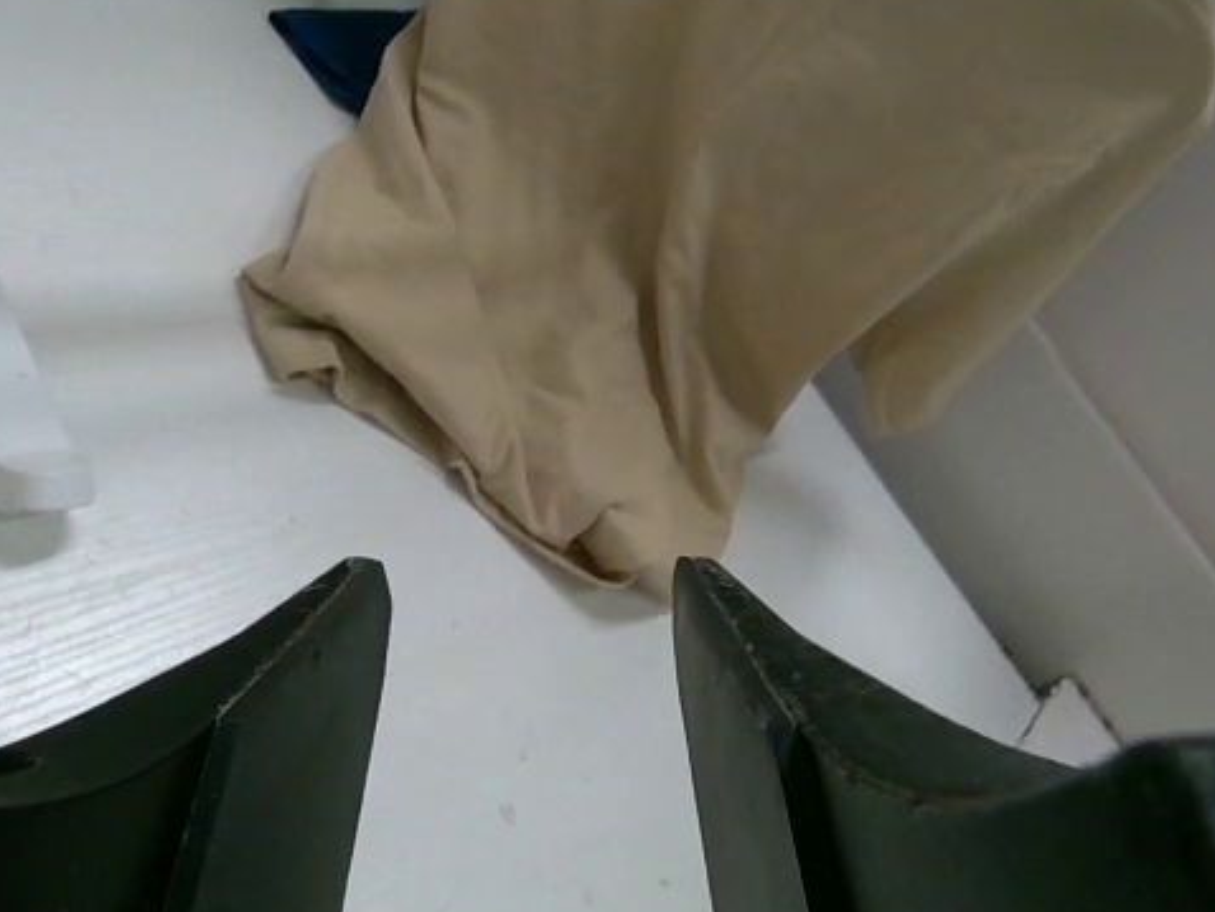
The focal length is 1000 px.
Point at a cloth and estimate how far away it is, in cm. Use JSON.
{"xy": [728, 115], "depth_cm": 56.6}
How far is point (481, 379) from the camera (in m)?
0.492
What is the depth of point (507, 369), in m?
0.523
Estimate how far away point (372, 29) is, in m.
0.650
